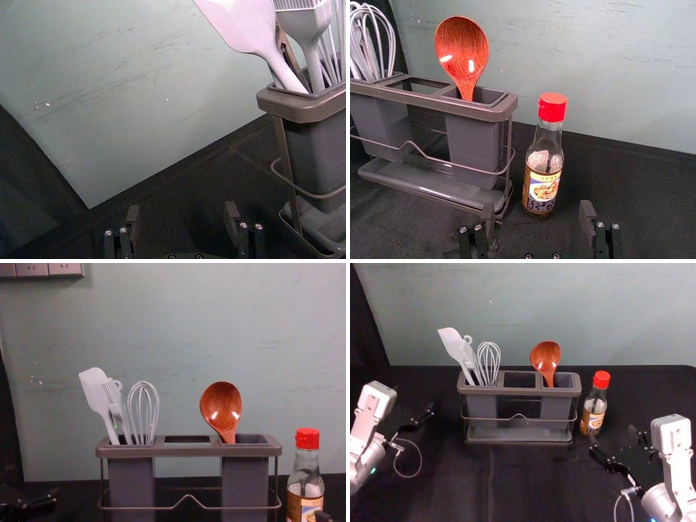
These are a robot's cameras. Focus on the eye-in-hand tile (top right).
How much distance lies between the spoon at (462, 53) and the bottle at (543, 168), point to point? 16.1 centimeters
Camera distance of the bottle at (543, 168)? 24.3 centimeters
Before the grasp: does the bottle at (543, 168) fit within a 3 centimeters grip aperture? nope
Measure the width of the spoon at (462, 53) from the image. 6.0 centimeters
